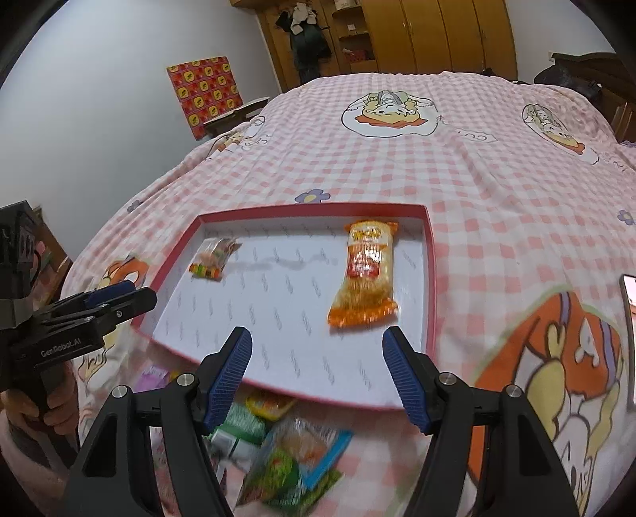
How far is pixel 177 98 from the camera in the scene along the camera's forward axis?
1.445 meters

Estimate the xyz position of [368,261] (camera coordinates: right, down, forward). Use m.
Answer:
(0.040, -0.005, 0.193)

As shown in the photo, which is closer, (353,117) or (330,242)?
(330,242)

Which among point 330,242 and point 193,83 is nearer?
point 330,242

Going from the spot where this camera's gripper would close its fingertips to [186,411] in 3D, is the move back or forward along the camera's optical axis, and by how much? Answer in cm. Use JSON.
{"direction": "back", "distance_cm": 7.2}

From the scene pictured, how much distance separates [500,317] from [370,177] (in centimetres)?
26.4

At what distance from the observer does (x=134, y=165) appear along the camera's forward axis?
50.07 inches

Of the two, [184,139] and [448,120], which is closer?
[448,120]

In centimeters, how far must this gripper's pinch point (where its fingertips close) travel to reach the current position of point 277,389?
4.9

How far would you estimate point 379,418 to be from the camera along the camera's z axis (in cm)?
13.8

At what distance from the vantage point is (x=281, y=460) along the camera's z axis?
0.344 feet

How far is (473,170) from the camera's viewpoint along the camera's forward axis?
28.4cm

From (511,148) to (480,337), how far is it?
448mm

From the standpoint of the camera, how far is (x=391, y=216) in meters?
0.225

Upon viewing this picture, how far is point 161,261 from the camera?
282 millimetres

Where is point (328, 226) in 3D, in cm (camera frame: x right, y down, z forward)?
(1.0, -4.3, 25.6)

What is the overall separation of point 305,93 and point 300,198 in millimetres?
668

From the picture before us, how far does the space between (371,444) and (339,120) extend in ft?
2.210

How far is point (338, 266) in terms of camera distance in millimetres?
223

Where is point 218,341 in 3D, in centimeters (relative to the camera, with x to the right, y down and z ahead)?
(-9.3, 6.8, 20.6)

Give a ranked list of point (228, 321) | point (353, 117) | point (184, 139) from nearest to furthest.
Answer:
point (228, 321) → point (353, 117) → point (184, 139)

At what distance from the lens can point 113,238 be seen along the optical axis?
41.7 cm

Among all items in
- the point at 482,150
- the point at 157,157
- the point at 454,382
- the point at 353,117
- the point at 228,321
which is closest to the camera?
the point at 454,382

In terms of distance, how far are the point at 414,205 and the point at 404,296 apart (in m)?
0.085

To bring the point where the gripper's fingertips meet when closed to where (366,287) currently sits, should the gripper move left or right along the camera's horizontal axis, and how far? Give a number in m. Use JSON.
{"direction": "right", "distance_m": 0.035}

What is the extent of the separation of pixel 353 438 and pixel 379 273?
0.124 metres

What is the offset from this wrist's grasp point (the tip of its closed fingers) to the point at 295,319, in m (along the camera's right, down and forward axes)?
(-0.021, 0.007, 0.072)
